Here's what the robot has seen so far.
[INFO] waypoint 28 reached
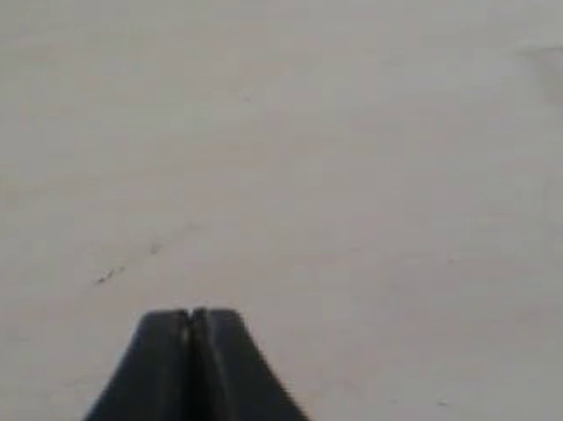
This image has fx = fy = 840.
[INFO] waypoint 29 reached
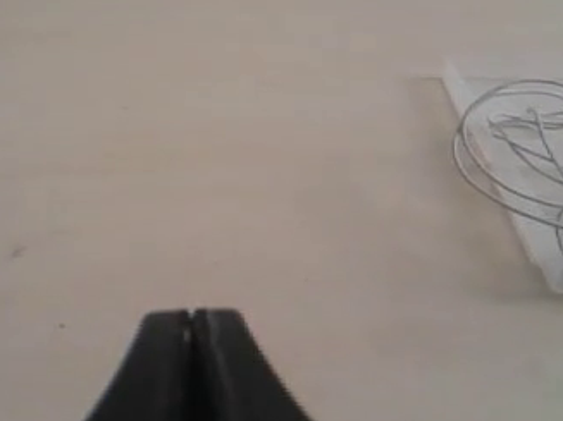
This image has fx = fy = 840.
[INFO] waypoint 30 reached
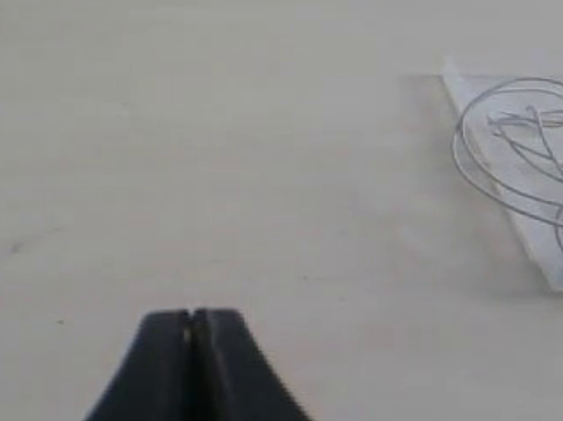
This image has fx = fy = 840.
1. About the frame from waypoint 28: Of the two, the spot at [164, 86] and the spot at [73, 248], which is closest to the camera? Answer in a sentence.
That's the spot at [73, 248].
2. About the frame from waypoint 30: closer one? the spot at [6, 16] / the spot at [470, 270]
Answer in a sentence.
The spot at [470, 270] is the nearer one.
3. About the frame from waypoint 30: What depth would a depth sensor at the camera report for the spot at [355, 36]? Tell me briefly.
About 56.0 cm from the camera.
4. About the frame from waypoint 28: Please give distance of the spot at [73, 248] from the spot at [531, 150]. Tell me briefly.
Looks like 22.8 cm.
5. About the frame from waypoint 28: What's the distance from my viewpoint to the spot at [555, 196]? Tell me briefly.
Around 40.6 cm.
